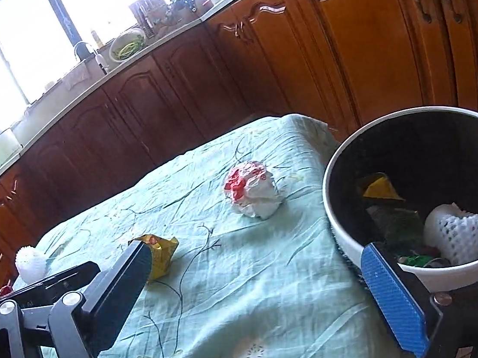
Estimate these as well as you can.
How wide must the gripper open to fit around the white-and-red plastic bag near (249, 188), in millimeters? Just the number. -> 52
please estimate depth for the white-and-red plastic bag near (249, 188)
Measure in millimeters. Just the number. -> 264
What's the as-the-crow-flies distance from the white-and-red plastic bag near (249, 188) to the yellow wrapper scrap near (161, 248), in millimeters? Just the number. -> 124
